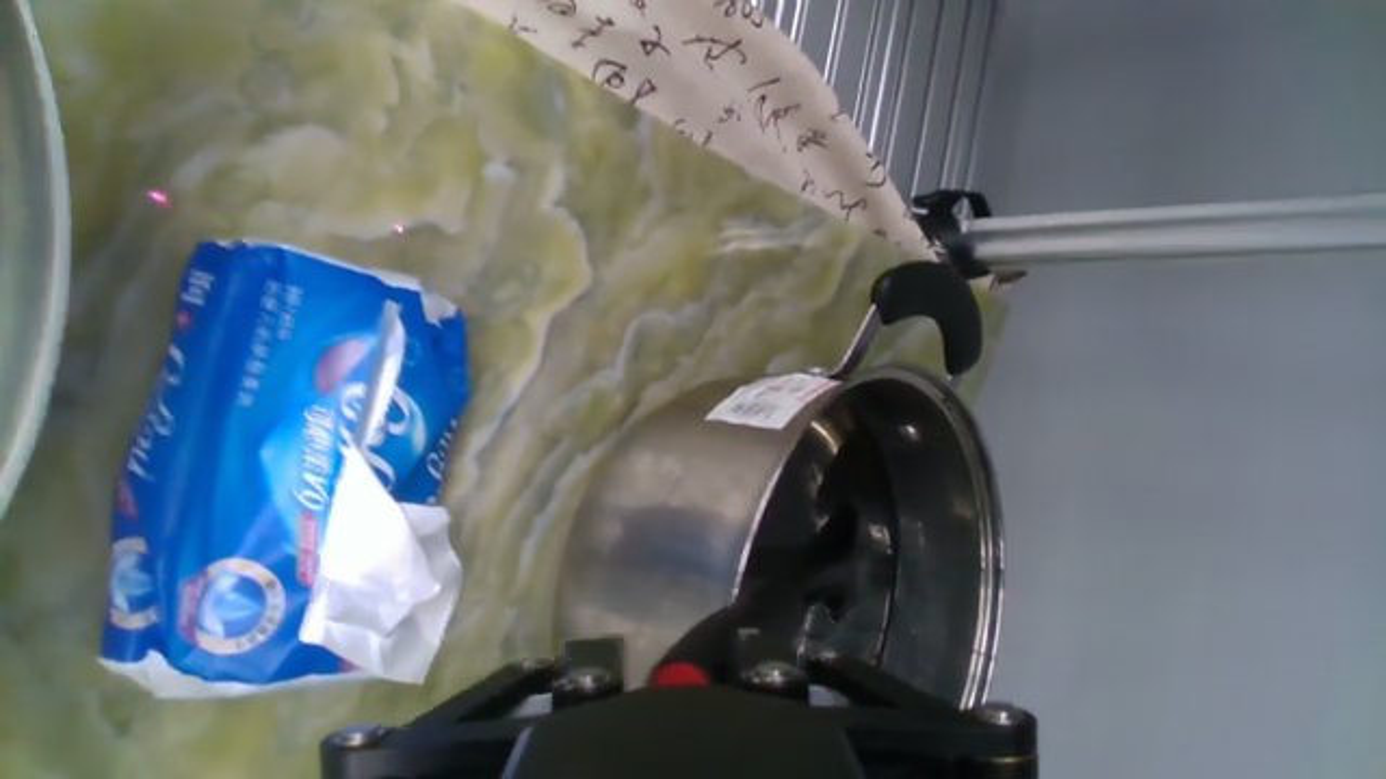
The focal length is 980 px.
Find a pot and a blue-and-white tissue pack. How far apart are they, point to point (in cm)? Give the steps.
Pot: pixel (845, 518), depth: about 52.5 cm
Blue-and-white tissue pack: pixel (286, 570), depth: about 32.2 cm
Difference across the image: about 21.4 cm
Depth difference = 52.5 - 32.2 = 20.3 cm
Straight-line distance = sqrt(difference across the image^2 + depth difference^2) = sqrt(21.4^2 + 20.3^2) = 29.5 cm
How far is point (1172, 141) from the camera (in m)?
0.861
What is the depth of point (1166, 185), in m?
0.855
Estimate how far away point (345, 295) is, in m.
0.330
